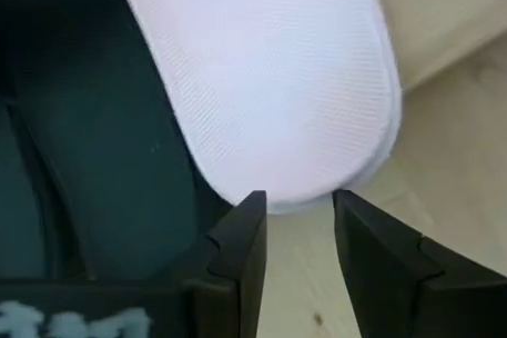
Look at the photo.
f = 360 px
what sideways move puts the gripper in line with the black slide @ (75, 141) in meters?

Left by 0.099 m

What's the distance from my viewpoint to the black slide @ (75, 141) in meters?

0.168 m

